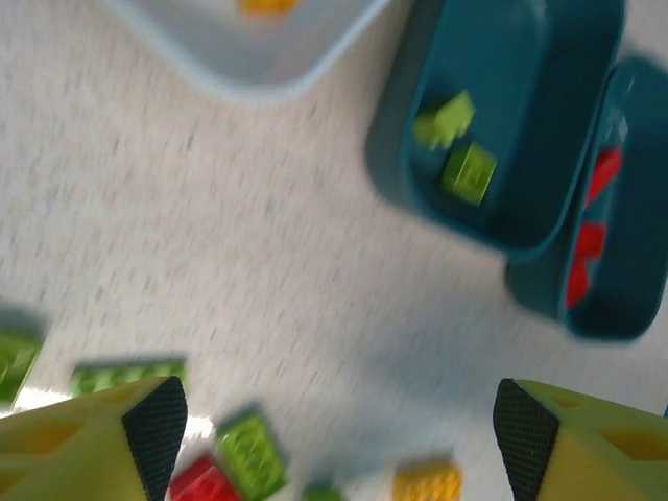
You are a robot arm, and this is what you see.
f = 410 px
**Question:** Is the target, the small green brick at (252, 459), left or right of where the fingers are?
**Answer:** Left.

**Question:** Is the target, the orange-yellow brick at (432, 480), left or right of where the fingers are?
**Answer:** Right.

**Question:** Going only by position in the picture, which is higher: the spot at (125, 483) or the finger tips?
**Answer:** The finger tips.

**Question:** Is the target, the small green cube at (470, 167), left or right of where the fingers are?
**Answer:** Right.

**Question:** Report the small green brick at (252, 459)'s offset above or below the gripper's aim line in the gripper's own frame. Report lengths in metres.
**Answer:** Down by 0.189 metres.

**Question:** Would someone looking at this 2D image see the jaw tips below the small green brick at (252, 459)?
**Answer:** No.

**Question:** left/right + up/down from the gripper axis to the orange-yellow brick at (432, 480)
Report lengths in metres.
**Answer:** Right by 0.082 metres; down by 0.267 metres.

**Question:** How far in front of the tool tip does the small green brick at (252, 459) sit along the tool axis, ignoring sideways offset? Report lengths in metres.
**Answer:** 0.119 metres.

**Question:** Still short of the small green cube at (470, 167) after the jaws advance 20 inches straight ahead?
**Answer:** No.

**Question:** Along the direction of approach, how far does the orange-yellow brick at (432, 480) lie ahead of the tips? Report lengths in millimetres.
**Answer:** 157 millimetres.

